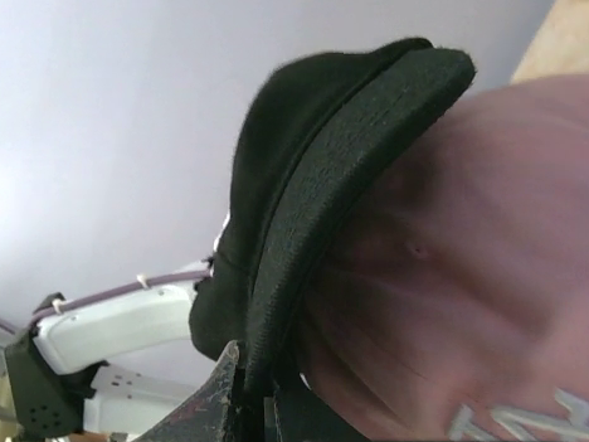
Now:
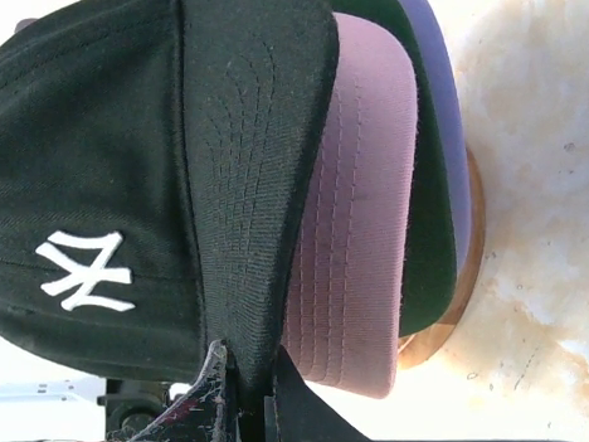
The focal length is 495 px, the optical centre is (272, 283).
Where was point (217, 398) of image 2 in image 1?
on the gripper
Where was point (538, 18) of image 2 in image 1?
out of view
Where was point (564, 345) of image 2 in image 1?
out of view
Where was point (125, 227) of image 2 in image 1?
moved
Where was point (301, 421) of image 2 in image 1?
on the gripper
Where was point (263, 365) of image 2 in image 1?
on the gripper
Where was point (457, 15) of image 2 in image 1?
out of view
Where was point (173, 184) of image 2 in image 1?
moved
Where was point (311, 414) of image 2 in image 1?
on the gripper
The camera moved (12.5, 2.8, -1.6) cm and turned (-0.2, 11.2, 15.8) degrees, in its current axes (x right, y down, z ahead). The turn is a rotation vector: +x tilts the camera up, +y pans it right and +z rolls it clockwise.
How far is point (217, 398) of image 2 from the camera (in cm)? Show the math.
Same point in image 1: it moves with the camera, so can't triangulate
Depth by eye ~ 9.7 cm
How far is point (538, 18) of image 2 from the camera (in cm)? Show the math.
Same point in image 1: out of view, so can't triangulate
Depth by eye ~ 21.4 cm
